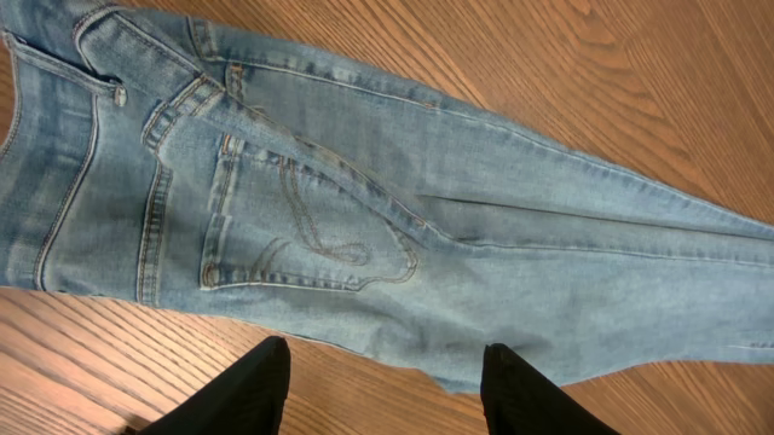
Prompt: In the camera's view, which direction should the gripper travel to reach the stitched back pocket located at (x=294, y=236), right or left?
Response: Left.

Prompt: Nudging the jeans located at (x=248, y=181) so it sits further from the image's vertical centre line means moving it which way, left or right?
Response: Left.

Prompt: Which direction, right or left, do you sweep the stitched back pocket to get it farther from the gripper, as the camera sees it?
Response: Left.

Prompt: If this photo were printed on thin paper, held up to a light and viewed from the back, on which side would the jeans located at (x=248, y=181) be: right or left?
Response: Right.

